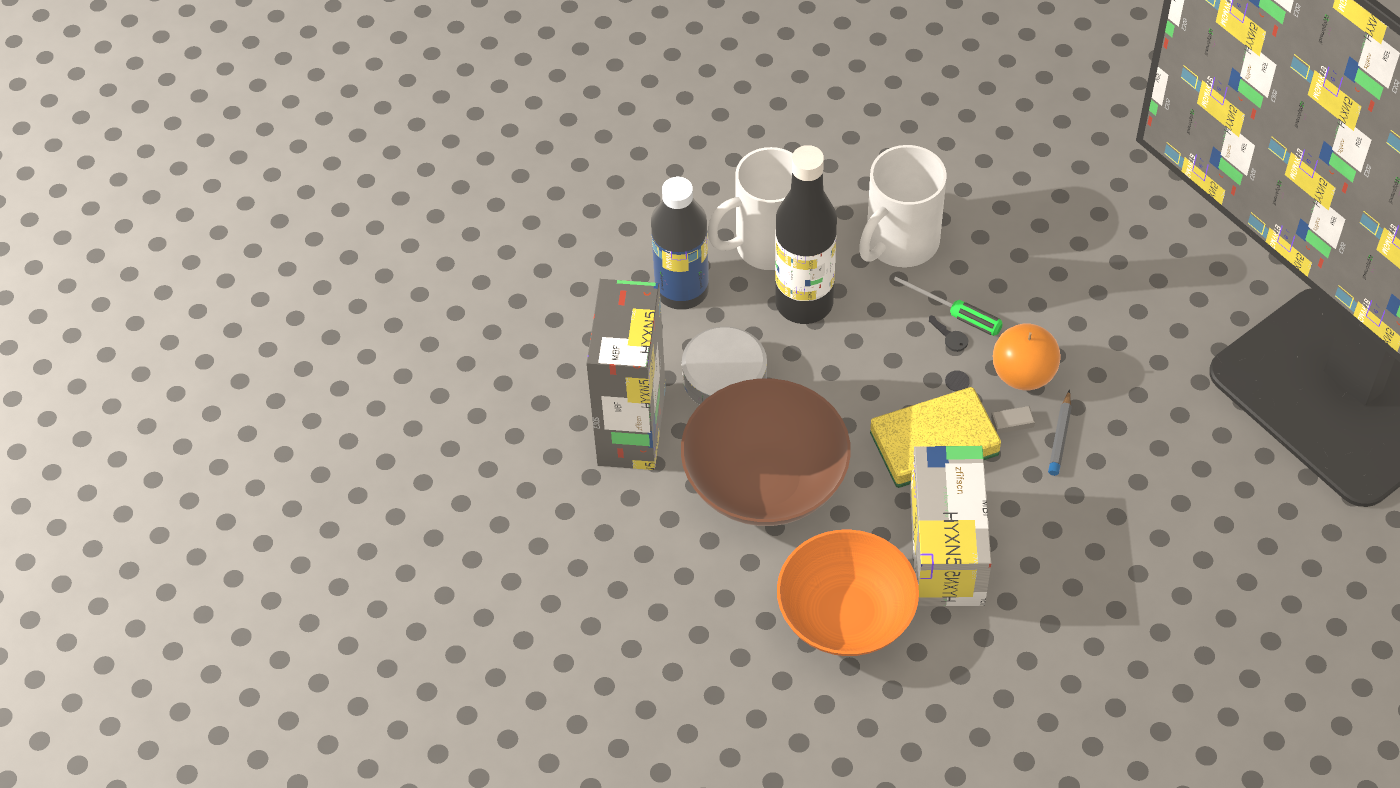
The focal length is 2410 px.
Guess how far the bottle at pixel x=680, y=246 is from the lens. Its depth is about 2.39 metres.
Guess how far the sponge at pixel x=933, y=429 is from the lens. Its depth is about 2.36 metres.
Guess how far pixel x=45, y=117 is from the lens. Its depth is about 2.64 metres.
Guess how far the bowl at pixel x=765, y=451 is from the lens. Its depth is about 2.37 metres.
